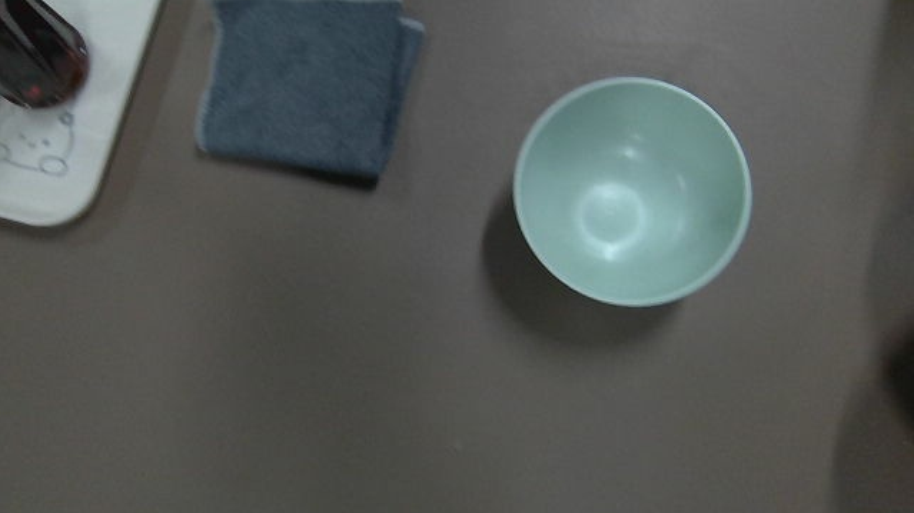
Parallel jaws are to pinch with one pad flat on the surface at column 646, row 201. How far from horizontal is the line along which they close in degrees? Around 83 deg.
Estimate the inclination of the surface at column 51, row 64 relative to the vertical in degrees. Around 13 deg.
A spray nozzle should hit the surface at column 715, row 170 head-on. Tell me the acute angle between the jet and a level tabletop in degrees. Around 30 deg.
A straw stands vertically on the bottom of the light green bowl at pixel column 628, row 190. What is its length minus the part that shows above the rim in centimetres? Around 4.7 cm.
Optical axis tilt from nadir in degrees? Around 10 deg.
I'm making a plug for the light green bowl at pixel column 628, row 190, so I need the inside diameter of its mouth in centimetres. Around 12.4 cm.
